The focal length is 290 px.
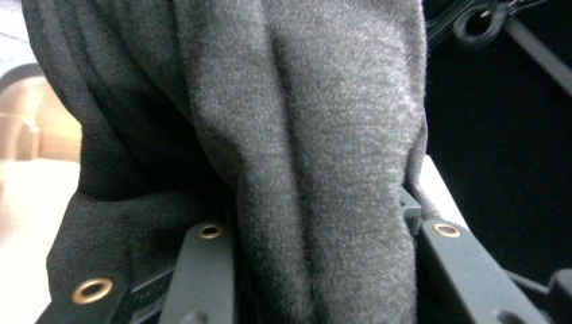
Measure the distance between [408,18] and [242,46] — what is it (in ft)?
0.13

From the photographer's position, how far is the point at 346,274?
2.43 inches

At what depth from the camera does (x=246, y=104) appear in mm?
66

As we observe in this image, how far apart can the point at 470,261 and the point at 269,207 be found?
0.04 m

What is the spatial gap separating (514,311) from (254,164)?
2.20 inches

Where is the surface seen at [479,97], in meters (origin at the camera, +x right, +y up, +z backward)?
(0.877, 0.292, -1.316)

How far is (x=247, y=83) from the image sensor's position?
6.6 centimetres

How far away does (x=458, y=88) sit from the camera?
4.543 ft

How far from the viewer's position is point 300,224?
6.6 centimetres

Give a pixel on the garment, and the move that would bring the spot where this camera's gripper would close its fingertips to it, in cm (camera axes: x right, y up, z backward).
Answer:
(324, 135), offset (-0.1, 1.3, 5.1)

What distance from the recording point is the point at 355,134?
0.06 meters

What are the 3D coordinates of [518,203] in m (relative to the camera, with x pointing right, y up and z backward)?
(0.934, -0.164, -1.164)

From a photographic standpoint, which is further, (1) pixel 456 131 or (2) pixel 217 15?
(1) pixel 456 131

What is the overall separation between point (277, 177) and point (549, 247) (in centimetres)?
145.7

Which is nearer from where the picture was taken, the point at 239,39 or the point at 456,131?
the point at 239,39

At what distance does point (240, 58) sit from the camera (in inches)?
2.58

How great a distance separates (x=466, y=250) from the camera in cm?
6.7
